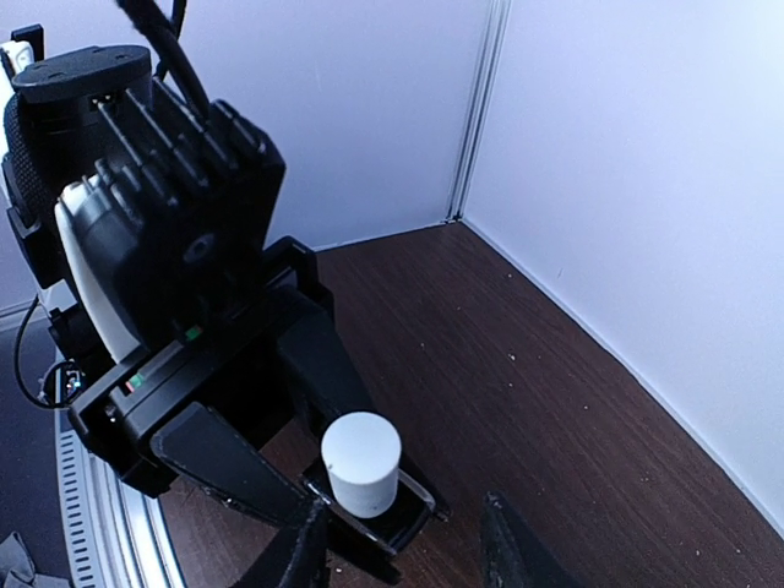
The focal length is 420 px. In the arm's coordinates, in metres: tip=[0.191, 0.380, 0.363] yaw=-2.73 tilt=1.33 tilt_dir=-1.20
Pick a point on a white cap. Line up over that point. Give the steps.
White cap: at (360, 444)
Spot straight below the gripper: (400, 524)
Offset right in the image ≈ -0.012 m
Offset up in the image ≈ 0.004 m
Image right, in the arm's axes = (cos(yaw), sin(yaw)) = (cos(-2.73), sin(-2.73)) = (-0.916, -0.400)
Image up, in the arm's axes = (-sin(yaw), cos(yaw)) = (0.400, -0.916)
Move = offset right × image right + offset up × image up = -0.012 × (-0.916, -0.400) + 0.004 × (0.400, -0.916) = (0.013, 0.001) m
New position = tip + move = (0.191, 0.380) + (0.013, 0.001) = (0.204, 0.381) m
Distance to move = √(0.013² + 0.001²) = 0.013 m
Lined up already (within 0.02 m)? 0.013 < 0.02, so yes
